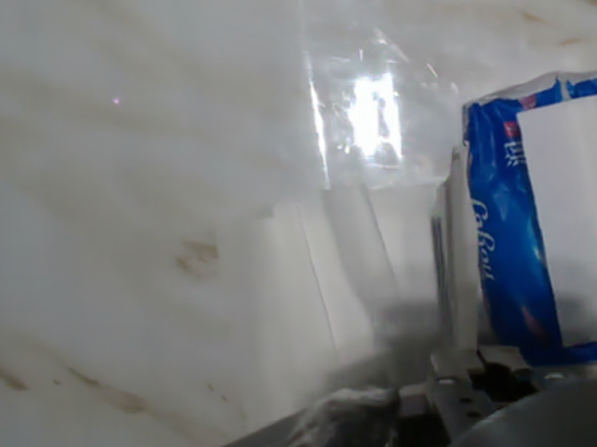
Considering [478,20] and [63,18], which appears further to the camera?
[63,18]

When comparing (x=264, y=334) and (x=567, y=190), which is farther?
(x=264, y=334)

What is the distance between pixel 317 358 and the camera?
15.26 inches

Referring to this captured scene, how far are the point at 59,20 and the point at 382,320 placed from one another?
0.25 metres

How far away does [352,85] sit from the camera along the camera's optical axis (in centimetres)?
38.6

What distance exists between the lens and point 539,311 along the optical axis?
0.33m

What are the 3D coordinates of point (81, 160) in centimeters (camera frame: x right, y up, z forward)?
(-12.5, 3.6, 40.5)

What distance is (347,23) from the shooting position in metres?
0.39

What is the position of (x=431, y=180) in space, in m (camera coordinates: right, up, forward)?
(0.076, 0.025, 0.382)

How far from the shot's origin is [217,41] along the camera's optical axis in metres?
0.39

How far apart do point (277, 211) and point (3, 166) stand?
0.528ft

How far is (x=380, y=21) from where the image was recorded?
383 mm

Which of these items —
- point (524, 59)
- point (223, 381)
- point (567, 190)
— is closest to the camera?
point (567, 190)

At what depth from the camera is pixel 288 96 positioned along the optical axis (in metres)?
0.39

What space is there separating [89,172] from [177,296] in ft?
0.29

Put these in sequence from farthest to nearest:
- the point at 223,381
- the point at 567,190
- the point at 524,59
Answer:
the point at 223,381 → the point at 524,59 → the point at 567,190

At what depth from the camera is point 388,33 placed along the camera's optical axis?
38.3cm

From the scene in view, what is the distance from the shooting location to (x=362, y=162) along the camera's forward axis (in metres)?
0.39

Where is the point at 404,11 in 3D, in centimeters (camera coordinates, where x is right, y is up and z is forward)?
(6.0, 12.1, 38.1)

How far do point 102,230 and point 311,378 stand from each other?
0.486 feet

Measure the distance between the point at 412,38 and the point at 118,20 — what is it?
0.17 m

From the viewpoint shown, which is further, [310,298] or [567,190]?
[310,298]

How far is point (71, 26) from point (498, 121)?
25.0cm
